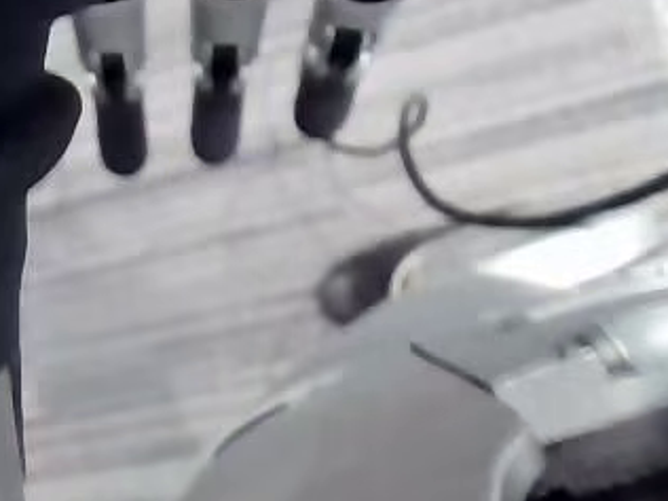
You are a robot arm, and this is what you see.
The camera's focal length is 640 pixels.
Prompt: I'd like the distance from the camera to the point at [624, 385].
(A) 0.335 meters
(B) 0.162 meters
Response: (B) 0.162 meters

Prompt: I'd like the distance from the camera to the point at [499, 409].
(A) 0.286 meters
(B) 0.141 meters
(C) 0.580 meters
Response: (B) 0.141 meters

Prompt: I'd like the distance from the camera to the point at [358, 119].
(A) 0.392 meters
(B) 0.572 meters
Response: (B) 0.572 meters

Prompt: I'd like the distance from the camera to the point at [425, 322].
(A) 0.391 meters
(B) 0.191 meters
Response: (B) 0.191 meters

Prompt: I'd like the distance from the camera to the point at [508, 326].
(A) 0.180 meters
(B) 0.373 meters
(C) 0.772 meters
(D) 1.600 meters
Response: (A) 0.180 meters

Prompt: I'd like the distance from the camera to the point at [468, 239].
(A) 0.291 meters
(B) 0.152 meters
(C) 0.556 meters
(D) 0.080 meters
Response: (C) 0.556 meters

